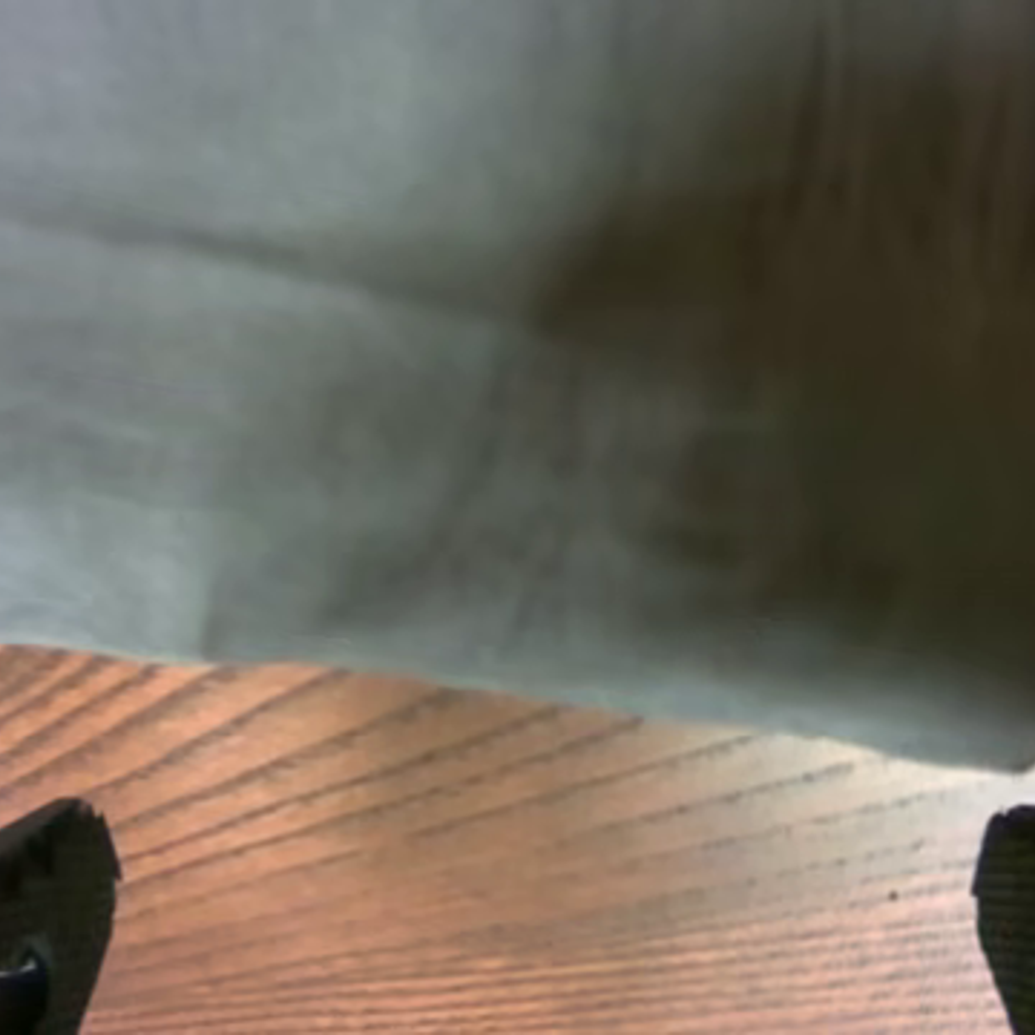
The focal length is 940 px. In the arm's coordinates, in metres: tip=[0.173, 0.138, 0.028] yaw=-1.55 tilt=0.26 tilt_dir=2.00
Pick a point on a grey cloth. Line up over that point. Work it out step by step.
Grey cloth: at (536, 346)
Where the gripper would land: (612, 624)
Gap right in the image ~ -0.007 m
Gap up in the image ~ 0.044 m
Image right, in the arm's axes = (cos(yaw), sin(yaw)) = (cos(-1.55), sin(-1.55)) = (0.021, -1.000)
Image up, in the arm's axes = (-sin(yaw), cos(yaw)) = (1.000, 0.021)
Move = gap right * image right + gap up * image up = -0.007 * (0.021, -1.000) + 0.044 * (1.000, 0.021) = (0.044, 0.008) m
New position = tip + move = (0.173, 0.138) + (0.044, 0.008) = (0.217, 0.146) m
Length of the move = sqrt(0.044**2 + 0.008**2) = 0.045 m
Lined up to begin with (within 0.02 m)? 0.045 >= 0.02, so no
